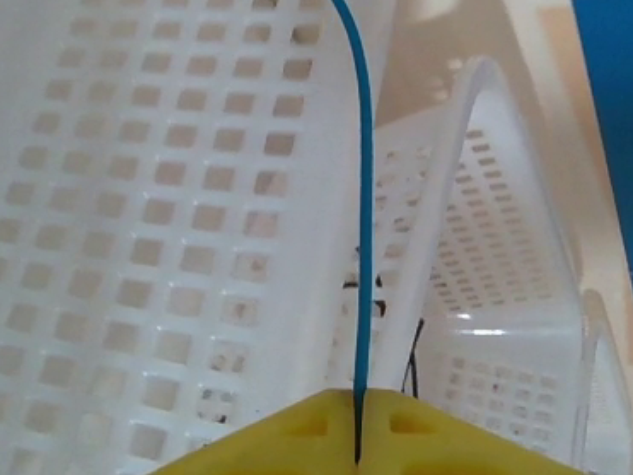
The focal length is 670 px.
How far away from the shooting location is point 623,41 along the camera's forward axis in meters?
0.29

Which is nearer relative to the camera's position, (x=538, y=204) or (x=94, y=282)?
(x=94, y=282)

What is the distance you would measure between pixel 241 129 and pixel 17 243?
0.07m

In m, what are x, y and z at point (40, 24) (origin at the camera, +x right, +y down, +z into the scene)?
(-0.080, -0.062, 0.193)

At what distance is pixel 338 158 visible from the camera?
0.531 feet

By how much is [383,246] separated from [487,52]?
0.16 metres

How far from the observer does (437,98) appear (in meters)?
0.37

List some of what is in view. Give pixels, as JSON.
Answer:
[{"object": "thin blue-grey wire", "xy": [365, 161]}]

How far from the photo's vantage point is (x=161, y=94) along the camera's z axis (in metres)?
0.18

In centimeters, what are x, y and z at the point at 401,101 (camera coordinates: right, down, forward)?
(4.9, -7.8, 37.8)

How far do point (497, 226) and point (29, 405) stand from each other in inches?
9.72

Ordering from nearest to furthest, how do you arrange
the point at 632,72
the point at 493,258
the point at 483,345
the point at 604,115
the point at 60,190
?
the point at 60,190
the point at 632,72
the point at 604,115
the point at 493,258
the point at 483,345

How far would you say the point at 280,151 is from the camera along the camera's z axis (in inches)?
6.52

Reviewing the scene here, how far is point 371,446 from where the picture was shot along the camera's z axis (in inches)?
3.01

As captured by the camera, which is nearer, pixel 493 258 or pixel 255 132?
pixel 255 132

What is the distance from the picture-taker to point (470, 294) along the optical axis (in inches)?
16.04

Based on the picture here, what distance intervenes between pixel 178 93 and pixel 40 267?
0.184ft

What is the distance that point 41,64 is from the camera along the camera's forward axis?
19.1cm
